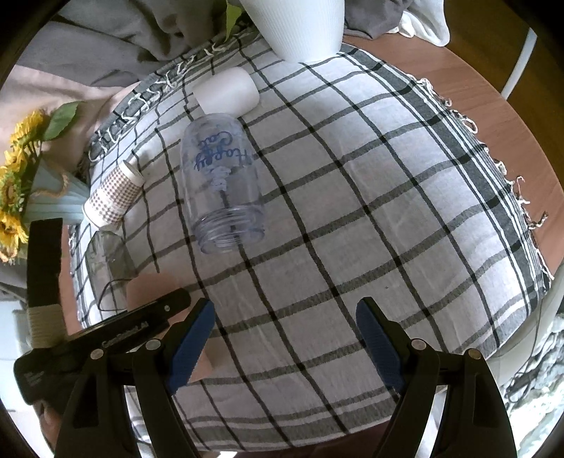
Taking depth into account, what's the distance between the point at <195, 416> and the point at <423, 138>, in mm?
408 mm
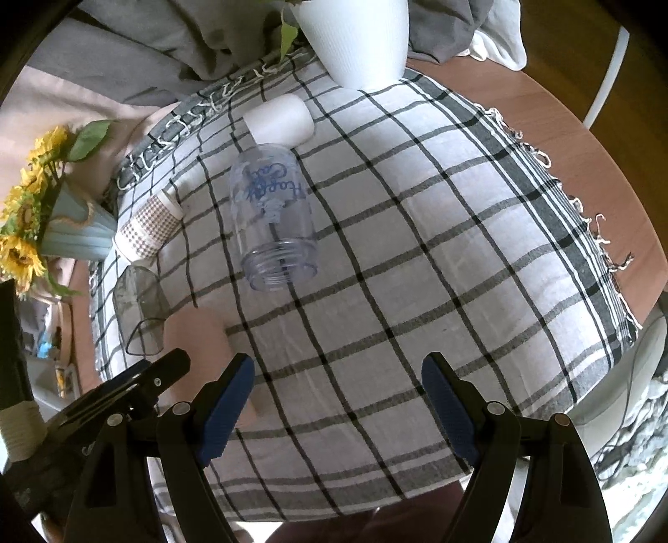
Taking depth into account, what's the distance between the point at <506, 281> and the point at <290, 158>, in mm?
212 mm
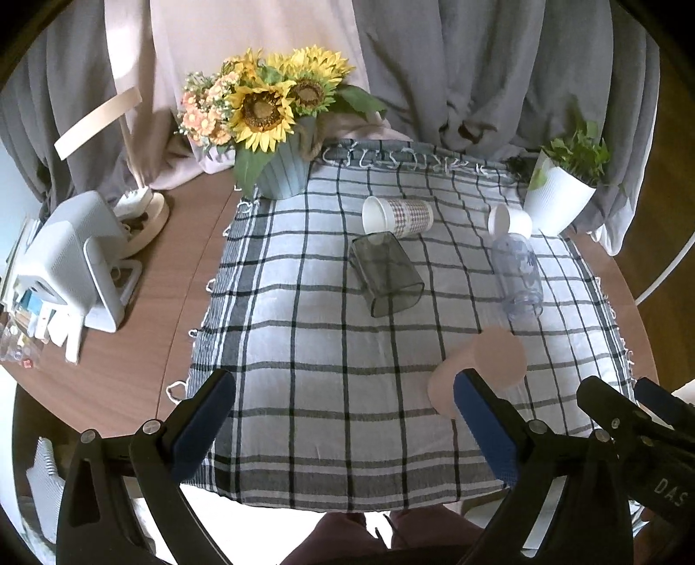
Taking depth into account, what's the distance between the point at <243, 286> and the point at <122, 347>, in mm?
223 mm
